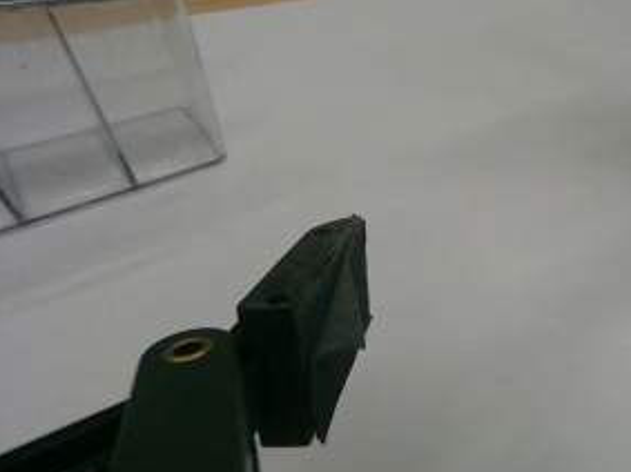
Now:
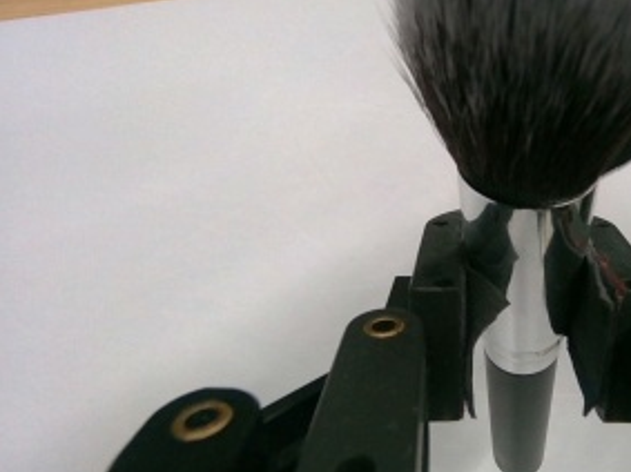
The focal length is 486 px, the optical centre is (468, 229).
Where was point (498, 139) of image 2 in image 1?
moved
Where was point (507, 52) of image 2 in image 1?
moved
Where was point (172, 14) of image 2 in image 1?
out of view
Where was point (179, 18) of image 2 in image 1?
out of view
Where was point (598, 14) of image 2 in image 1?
out of view
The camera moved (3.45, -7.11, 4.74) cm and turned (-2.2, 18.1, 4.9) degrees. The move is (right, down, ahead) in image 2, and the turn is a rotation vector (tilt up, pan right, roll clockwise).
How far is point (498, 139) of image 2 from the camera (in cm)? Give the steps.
Match in image 1: it moved, so can't triangulate
Depth by eye: about 6.8 cm
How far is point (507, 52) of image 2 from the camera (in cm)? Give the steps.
Match in image 1: it moved, so can't triangulate
Depth by eye: about 6.0 cm
